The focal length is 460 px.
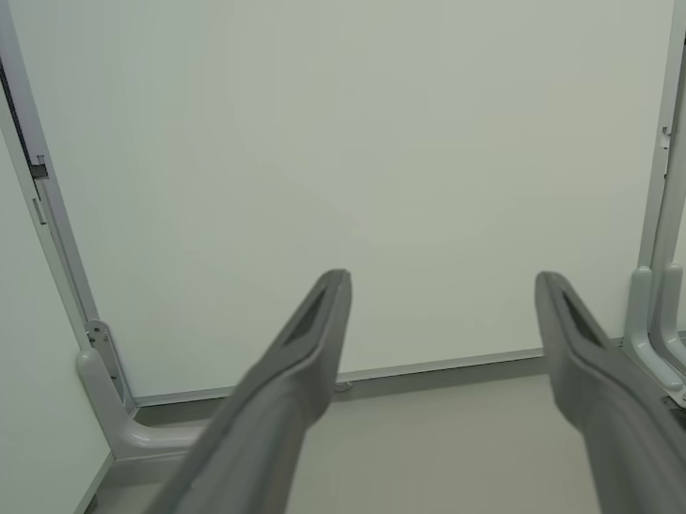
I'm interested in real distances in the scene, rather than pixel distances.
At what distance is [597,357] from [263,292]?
2.447 feet

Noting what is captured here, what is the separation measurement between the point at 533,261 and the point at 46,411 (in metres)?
0.736

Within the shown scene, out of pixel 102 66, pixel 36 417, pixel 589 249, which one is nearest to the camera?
pixel 36 417

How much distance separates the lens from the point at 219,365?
85.0cm

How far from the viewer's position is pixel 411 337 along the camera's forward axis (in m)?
0.837

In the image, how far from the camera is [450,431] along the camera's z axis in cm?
78.7

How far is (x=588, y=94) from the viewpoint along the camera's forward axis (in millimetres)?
683

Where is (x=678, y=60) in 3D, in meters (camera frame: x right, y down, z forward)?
(0.540, -0.324, 0.663)

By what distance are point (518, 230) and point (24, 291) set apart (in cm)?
69.4

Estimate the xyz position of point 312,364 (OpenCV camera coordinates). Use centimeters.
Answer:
(-0.5, 1.9, 8.3)

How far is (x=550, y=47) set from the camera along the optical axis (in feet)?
2.168

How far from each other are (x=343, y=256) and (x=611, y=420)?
71.0 cm

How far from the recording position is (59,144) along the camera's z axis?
2.333 feet

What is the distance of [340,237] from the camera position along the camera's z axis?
2.514 feet

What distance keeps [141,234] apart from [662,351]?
95.2 cm

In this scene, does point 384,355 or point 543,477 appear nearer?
point 543,477

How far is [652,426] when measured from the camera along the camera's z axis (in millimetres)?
64

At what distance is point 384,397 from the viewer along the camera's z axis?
901 millimetres

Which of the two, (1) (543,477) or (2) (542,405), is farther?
(2) (542,405)

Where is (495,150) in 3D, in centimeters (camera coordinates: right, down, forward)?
(24.4, -17.2, 71.6)

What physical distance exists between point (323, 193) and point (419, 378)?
444 mm

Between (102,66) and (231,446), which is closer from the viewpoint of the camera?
(231,446)

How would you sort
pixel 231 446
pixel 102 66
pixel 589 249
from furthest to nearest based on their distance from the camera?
pixel 589 249 → pixel 102 66 → pixel 231 446
